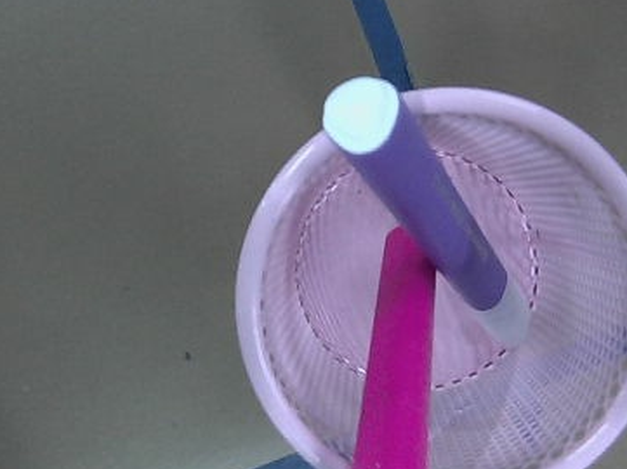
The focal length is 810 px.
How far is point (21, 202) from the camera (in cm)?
27.1
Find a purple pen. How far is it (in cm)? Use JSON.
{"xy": [369, 122], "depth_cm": 14.2}
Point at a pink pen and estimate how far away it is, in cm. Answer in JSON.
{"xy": [391, 440], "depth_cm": 16.1}
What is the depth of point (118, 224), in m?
0.270
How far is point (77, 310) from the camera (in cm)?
27.3
